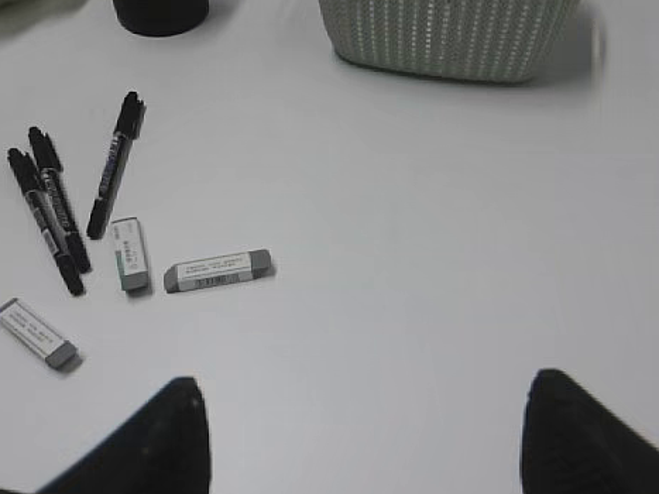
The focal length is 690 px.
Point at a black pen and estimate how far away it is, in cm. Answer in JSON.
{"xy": [130, 113], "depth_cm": 49.2}
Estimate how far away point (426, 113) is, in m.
0.51
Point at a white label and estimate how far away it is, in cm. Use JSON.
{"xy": [14, 318], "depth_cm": 38.3}
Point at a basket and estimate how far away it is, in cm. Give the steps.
Pixel: (453, 26)
Opposite edges: (326, 28), (562, 28)
Size in the image = 562 - 326 = 236 px
Real size ≈ 17.3 cm
Distance from the camera = focal length · real size / size in the image = 690 · 17.3 / 236 = 50.6 cm
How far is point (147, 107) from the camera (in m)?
0.51
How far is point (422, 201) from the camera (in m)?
0.46
